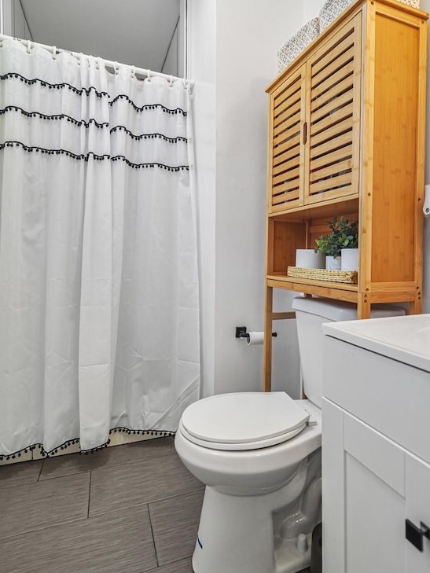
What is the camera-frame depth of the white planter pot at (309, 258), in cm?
142.0
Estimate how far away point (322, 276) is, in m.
1.220
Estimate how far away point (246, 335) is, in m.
1.758
